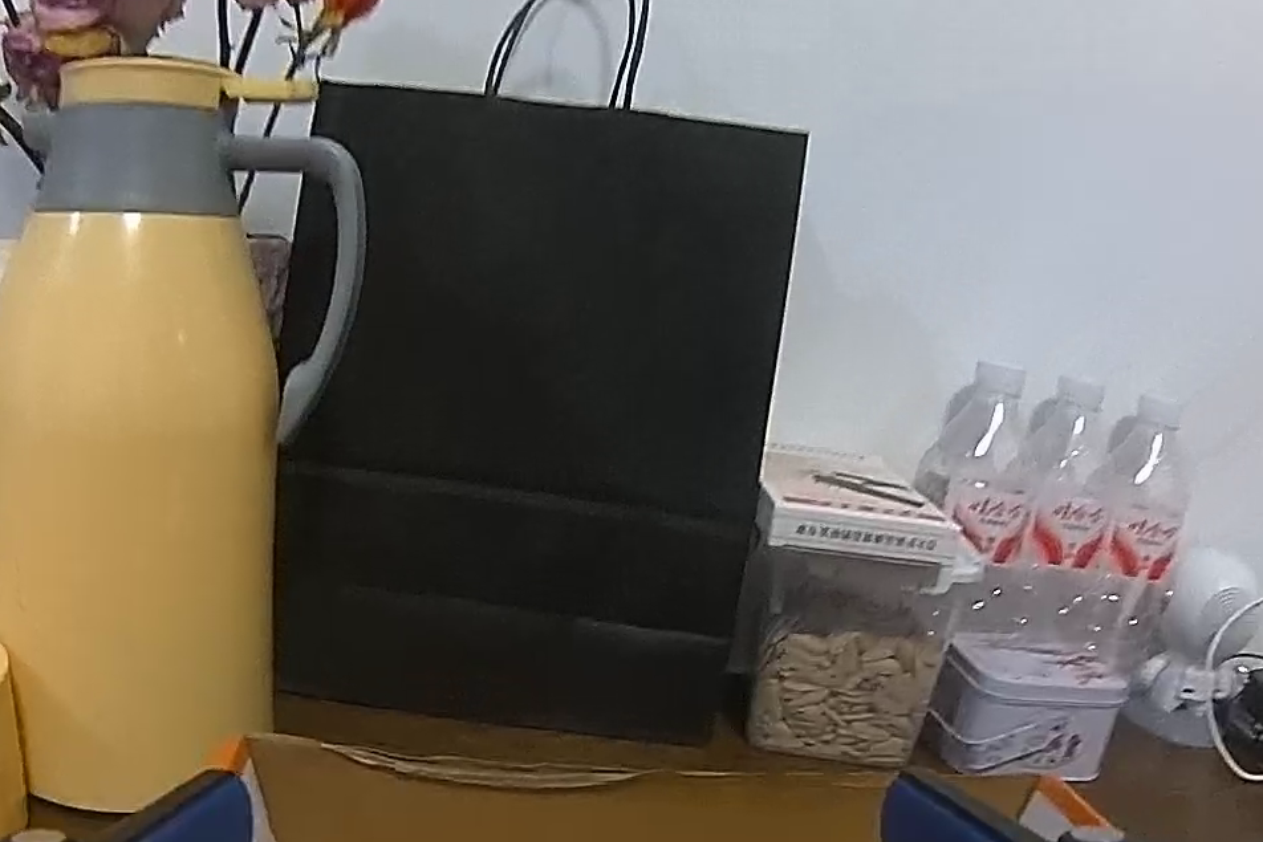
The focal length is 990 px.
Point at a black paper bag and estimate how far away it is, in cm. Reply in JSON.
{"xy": [520, 483], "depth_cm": 50.9}
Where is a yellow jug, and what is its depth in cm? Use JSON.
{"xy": [129, 411], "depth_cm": 35.1}
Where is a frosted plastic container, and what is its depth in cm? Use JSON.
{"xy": [1014, 711], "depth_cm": 51.4}
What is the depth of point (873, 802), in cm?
37.2
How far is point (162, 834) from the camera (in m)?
0.109
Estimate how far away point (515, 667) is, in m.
0.527
